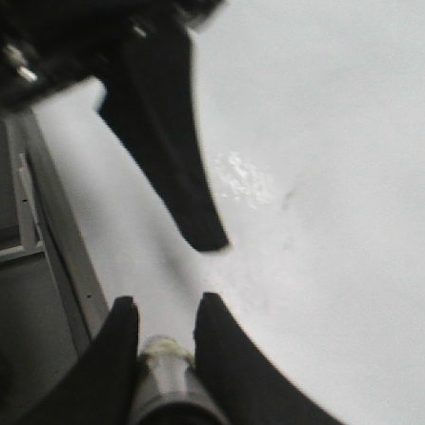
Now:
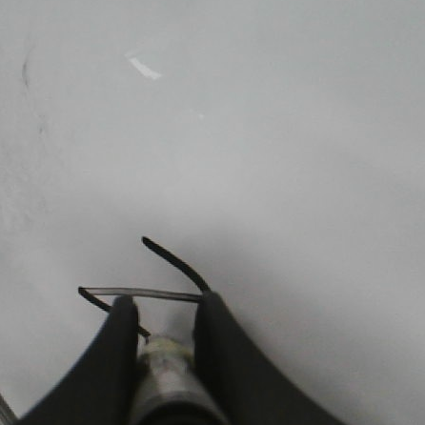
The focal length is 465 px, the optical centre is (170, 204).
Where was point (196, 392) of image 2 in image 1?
on the gripper
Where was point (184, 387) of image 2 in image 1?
on the gripper
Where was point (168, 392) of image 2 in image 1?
on the gripper
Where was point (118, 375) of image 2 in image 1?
on the gripper
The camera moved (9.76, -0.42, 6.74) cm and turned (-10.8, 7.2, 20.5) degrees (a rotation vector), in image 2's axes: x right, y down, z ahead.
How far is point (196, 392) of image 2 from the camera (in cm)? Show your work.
Match in image 1: it moves with the camera, so can't triangulate
Depth ≈ 7.0 cm
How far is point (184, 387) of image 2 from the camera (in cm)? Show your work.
Match in image 1: it moves with the camera, so can't triangulate
Depth ≈ 7.1 cm
